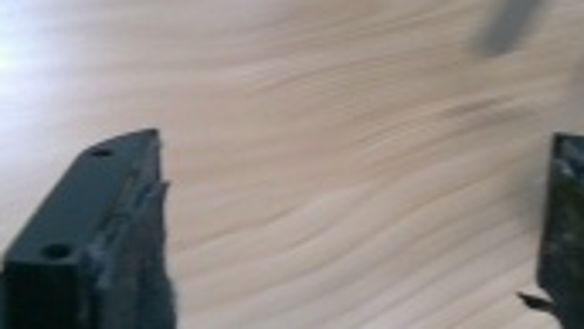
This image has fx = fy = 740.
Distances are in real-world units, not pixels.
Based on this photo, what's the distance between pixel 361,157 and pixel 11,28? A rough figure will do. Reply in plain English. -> Just about 11 centimeters.
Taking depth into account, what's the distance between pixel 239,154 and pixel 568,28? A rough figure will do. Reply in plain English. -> My estimate is 20 centimeters.
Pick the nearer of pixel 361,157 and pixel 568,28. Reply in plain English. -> Pixel 361,157, it seems.
